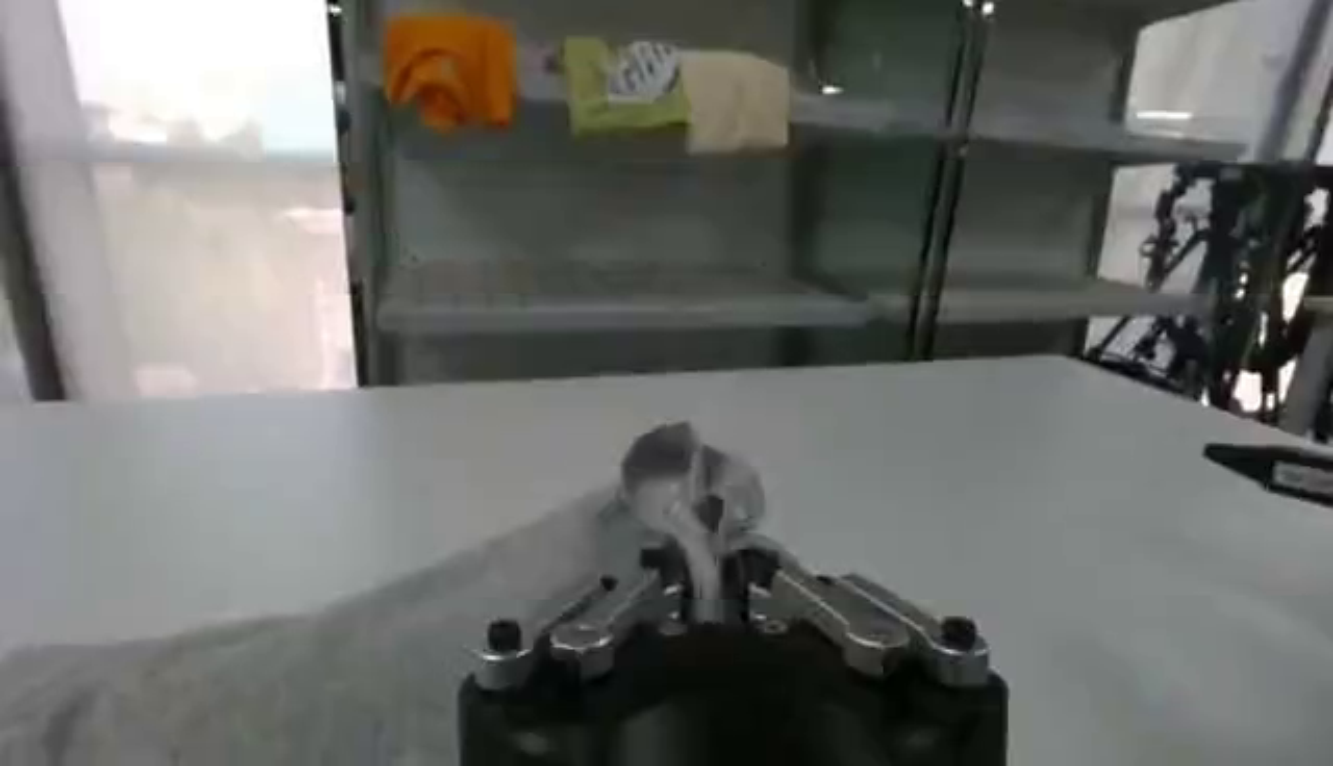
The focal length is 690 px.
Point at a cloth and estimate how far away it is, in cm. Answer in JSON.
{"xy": [450, 55], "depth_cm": 97.3}
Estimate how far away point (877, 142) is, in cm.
133.7
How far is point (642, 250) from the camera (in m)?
1.557
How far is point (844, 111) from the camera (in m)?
1.232
